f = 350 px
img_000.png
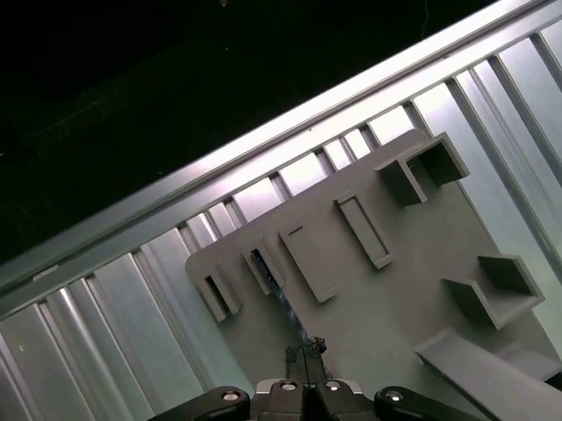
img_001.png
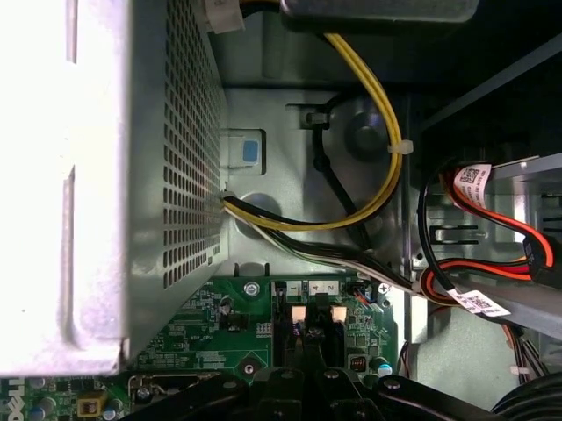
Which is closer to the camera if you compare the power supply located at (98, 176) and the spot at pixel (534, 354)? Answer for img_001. I'd say the power supply located at (98, 176).
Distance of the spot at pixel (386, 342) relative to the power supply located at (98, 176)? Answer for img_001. Roughly 0.184m in a straight line.
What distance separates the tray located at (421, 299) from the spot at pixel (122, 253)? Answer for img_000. Somewhere around 0.226m.
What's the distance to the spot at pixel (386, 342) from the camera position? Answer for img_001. It's about 0.192m away.
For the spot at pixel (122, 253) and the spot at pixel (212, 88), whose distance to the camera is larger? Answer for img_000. The spot at pixel (212, 88) is further.
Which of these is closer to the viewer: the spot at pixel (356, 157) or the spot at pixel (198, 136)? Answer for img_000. The spot at pixel (356, 157), by the look of it.
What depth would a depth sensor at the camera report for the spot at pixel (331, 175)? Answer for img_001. Estimated at 0.201m.
